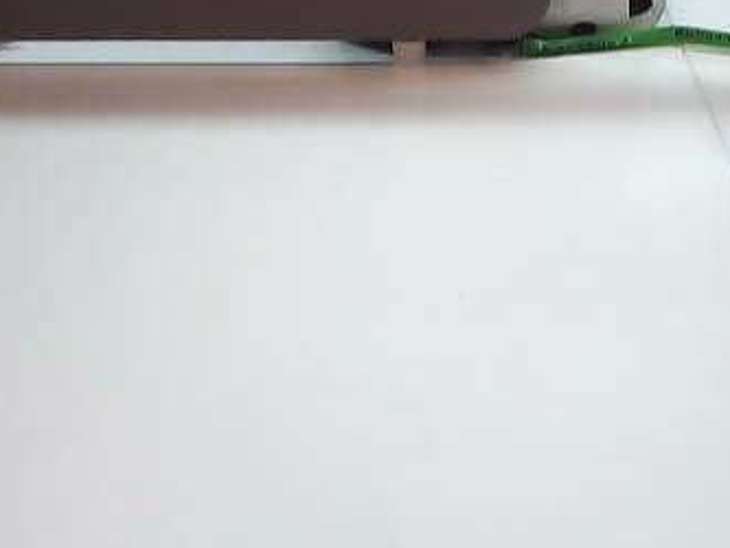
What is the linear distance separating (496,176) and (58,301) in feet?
0.758

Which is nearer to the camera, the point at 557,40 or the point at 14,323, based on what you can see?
the point at 14,323

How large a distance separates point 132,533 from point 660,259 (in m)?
0.259

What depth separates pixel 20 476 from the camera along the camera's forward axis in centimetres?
36.3

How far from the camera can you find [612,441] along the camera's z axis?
35.1 cm

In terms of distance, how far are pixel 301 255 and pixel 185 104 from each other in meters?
0.229

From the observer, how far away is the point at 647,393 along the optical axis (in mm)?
372

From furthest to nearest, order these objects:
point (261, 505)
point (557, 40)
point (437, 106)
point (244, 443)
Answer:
point (557, 40) > point (437, 106) > point (244, 443) > point (261, 505)

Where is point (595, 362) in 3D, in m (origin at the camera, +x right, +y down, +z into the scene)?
(0.091, 0.035, 0.391)

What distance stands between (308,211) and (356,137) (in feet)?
0.318

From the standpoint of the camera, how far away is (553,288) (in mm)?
439

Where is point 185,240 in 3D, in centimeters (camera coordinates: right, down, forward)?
(-8.8, -1.7, 50.1)

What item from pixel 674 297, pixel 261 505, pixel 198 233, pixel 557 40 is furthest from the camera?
pixel 557 40

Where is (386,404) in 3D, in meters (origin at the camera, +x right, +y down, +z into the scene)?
(0.008, 0.049, 0.380)

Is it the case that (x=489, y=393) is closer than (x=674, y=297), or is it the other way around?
(x=489, y=393)

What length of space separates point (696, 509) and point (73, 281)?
0.964ft

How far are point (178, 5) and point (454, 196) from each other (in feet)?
0.947

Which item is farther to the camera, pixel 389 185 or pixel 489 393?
pixel 389 185

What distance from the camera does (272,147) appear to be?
1.950 ft

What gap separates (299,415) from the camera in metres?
0.377

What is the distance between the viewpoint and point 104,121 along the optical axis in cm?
64.6

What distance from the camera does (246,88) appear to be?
68.3 cm

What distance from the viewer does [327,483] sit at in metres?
0.346
